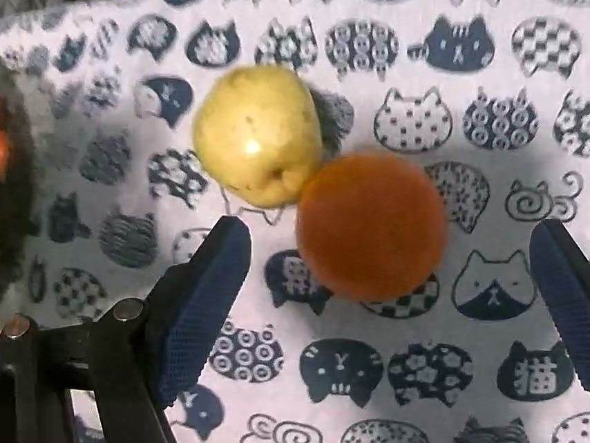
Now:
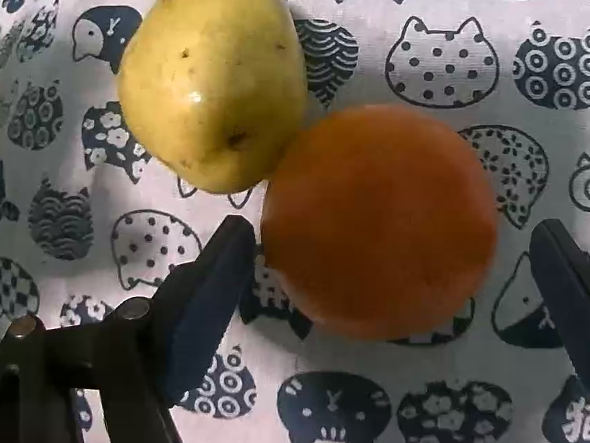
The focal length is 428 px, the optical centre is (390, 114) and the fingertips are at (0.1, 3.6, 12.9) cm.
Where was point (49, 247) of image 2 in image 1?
[119, 258]
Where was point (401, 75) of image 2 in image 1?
[384, 131]
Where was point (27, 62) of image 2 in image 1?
[94, 117]
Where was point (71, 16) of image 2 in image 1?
[132, 82]
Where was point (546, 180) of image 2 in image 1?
[488, 199]
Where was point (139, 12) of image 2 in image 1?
[189, 83]
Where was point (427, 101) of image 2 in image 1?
[403, 148]
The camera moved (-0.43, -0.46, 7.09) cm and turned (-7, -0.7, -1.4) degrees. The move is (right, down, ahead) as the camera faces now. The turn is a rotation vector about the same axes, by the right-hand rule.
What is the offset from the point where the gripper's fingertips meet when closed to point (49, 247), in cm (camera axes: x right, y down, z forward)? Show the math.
Match in image 1: (119, 258)
Lens distortion: too large to triangulate
Depth: about 13.6 cm
Right of the camera: about -15.0 cm
Down from the camera: about 5.8 cm
From the fingertips = (right, down, depth) - fingertips = (-15.0, 5.8, 13.6) - (0.1, 3.6, 12.9) = (-15.1, 2.2, 0.7) cm
Between the fingers? no
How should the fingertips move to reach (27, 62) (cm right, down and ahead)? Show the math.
Match in image 1: (94, 117)
Lens distortion: too large to triangulate
Depth: about 15.8 cm
Right of the camera: about -18.6 cm
Down from the camera: about -2.6 cm
From the fingertips = (right, down, depth) - fingertips = (-18.6, -2.6, 15.8) - (0.1, 3.6, 12.9) = (-18.7, -6.2, 2.9) cm
Between the fingers? no
